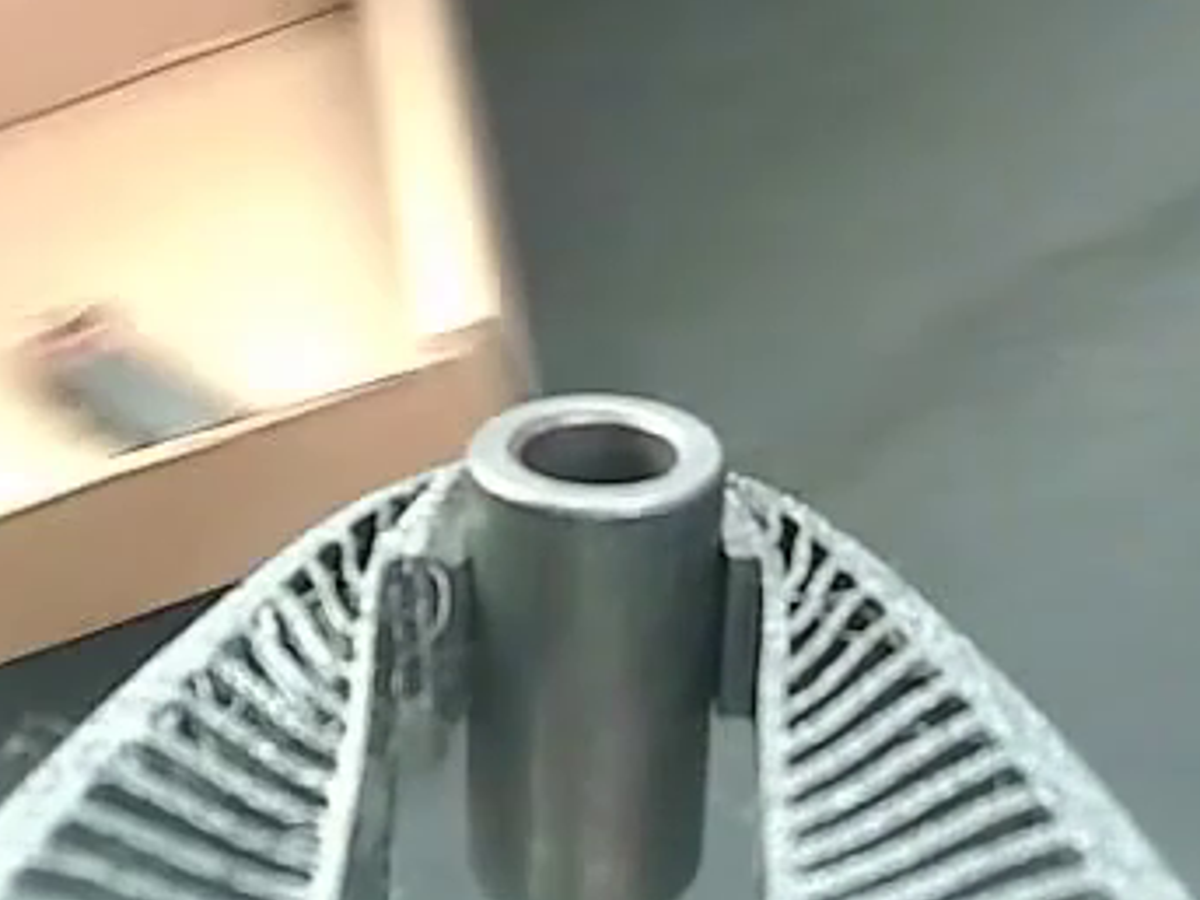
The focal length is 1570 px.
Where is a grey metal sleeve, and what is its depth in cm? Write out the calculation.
Location: (589, 677)
Edges: (467, 663), (722, 663)
Apparent size = 722 - 467 = 255 px
Actual size ≈ 2.0 cm
Depth = focal length · actual size / apparent size = 1570 · 2.0 / 255 = 12.3 cm
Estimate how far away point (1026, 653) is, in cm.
23.1
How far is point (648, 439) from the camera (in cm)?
13.1
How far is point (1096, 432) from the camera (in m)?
0.253
